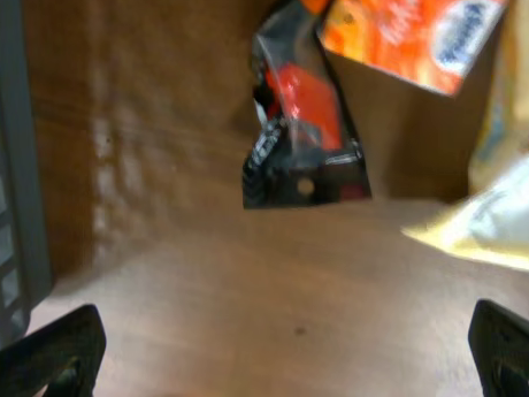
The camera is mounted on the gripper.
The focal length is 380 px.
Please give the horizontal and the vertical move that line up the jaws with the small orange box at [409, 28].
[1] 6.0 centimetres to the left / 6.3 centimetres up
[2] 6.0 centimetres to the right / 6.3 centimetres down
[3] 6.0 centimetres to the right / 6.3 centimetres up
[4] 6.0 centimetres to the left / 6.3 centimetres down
3
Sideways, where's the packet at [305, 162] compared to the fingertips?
1.0 centimetres to the right
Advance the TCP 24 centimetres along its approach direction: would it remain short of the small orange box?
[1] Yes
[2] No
2
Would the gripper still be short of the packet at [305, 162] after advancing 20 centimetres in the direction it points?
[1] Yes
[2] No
2
